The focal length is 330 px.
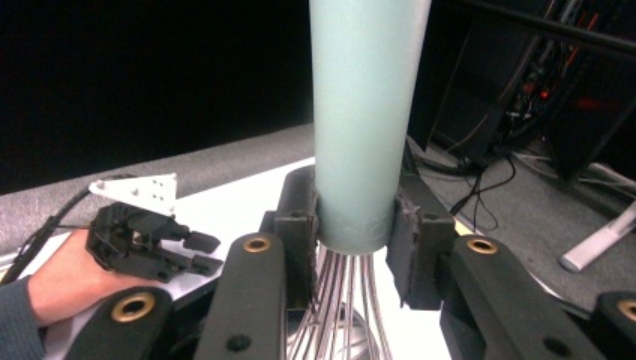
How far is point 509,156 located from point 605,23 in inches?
28.32

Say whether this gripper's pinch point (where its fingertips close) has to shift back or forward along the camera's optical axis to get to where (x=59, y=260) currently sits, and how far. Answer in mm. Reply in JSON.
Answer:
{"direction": "forward", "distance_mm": 207}

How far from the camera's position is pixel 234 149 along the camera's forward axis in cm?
152.6

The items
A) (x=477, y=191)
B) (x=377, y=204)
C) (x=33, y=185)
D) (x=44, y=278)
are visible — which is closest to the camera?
(x=377, y=204)

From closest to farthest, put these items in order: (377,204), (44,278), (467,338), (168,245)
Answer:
(467,338), (377,204), (44,278), (168,245)

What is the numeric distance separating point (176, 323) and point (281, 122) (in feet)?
5.298

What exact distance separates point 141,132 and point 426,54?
3.926ft

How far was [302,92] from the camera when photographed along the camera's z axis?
5.282 feet

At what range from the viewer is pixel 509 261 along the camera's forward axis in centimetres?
6.5

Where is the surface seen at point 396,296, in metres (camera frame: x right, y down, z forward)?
(0.095, 0.141, 0.392)

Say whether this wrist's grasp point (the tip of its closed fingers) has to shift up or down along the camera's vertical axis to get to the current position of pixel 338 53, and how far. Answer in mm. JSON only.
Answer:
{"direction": "up", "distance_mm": 33}

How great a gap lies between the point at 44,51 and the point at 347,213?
132.8 centimetres

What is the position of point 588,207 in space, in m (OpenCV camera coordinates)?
(1.268, 0.132, 1.512)

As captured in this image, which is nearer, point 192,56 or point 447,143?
point 192,56

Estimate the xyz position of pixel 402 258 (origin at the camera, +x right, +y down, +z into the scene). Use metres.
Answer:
(0.022, 0.020, 0.084)

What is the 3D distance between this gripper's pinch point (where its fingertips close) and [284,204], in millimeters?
35

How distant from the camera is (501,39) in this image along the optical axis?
1.249 meters

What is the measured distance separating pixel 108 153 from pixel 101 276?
3.863ft

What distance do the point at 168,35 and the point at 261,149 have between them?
0.597 meters

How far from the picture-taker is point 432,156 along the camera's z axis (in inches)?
67.00

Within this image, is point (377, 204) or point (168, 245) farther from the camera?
point (168, 245)

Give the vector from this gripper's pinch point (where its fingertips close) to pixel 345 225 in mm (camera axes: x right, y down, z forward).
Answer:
(-1, 6, -24)

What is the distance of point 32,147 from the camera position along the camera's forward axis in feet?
3.750

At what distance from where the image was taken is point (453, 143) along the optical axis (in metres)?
1.592

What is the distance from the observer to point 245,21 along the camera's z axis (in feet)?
4.214

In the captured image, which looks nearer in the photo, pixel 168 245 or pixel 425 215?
pixel 425 215

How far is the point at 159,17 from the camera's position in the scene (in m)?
1.118
